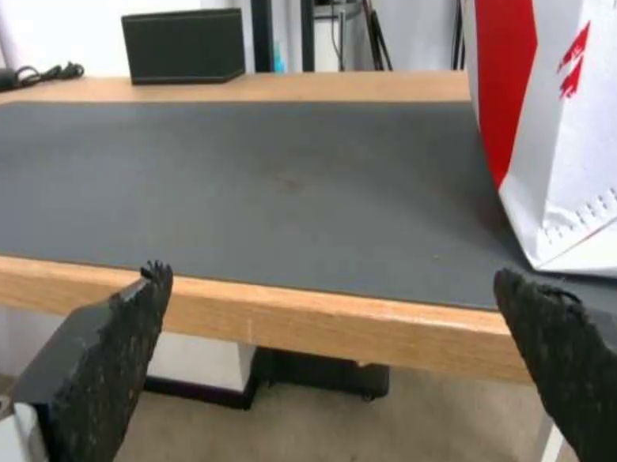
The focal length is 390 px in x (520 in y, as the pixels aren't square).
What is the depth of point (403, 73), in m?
0.751
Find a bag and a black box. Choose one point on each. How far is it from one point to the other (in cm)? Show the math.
Bag: pixel (574, 72), depth ~ 17.9 cm
Black box: pixel (194, 46), depth ~ 72.2 cm
Offset across the image ~ 40.4 cm
Depth offset = 72.2 - 17.9 = 54.3 cm
Distance = sqrt(offset across the image**2 + depth offset**2) = sqrt(40.4**2 + 54.3**2) = 67.7 cm
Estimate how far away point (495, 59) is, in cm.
21.6
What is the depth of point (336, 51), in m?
1.811
